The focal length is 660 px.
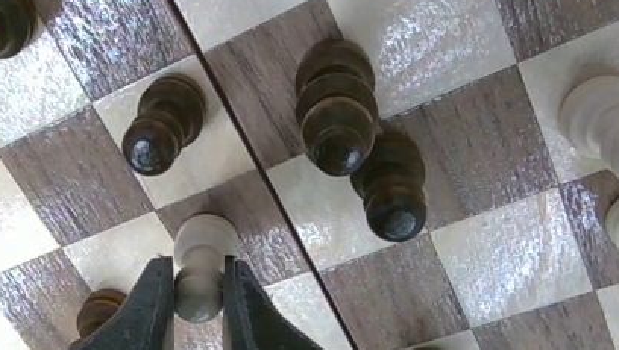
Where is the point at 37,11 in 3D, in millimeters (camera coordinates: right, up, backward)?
(-60, 36, -138)

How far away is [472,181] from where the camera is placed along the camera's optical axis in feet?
0.506

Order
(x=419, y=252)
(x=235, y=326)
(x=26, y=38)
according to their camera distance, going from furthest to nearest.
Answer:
(x=419, y=252)
(x=26, y=38)
(x=235, y=326)

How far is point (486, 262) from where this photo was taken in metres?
0.164

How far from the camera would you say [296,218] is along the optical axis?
0.522ft

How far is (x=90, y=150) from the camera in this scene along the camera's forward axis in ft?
0.501

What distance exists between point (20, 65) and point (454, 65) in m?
0.096

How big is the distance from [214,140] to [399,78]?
4.3 cm

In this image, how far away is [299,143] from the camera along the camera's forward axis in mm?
151

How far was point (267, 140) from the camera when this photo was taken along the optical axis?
0.150 metres

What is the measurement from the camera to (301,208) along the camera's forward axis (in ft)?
0.518

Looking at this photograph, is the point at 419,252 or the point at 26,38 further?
the point at 419,252

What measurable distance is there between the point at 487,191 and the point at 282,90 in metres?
0.052

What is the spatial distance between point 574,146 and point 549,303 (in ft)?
0.148

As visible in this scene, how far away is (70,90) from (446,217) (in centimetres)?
9.2

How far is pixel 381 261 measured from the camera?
0.164m

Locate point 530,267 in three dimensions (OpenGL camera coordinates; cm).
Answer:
(5.1, -2.2, -16.4)

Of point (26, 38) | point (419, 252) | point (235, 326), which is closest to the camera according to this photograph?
point (235, 326)

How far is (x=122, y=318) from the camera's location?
0.333 ft

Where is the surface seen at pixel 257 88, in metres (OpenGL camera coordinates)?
(-0.012, 0.019, -0.145)

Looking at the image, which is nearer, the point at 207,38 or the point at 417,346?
the point at 207,38

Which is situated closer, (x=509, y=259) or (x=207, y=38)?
(x=207, y=38)
